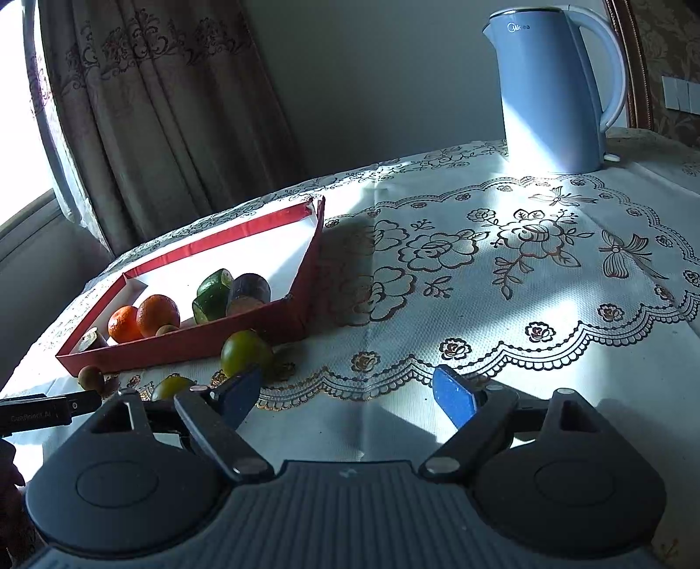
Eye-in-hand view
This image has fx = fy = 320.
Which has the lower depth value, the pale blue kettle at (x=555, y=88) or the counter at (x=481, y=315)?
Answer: the counter
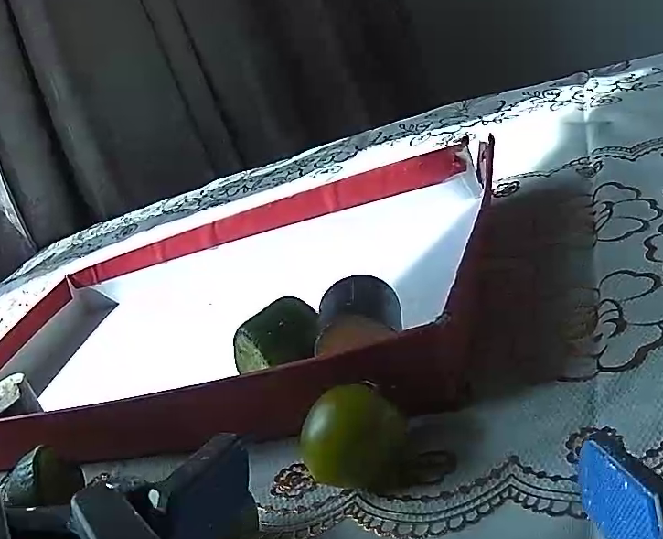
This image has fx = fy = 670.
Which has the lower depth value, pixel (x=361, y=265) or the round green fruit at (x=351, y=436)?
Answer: the round green fruit at (x=351, y=436)
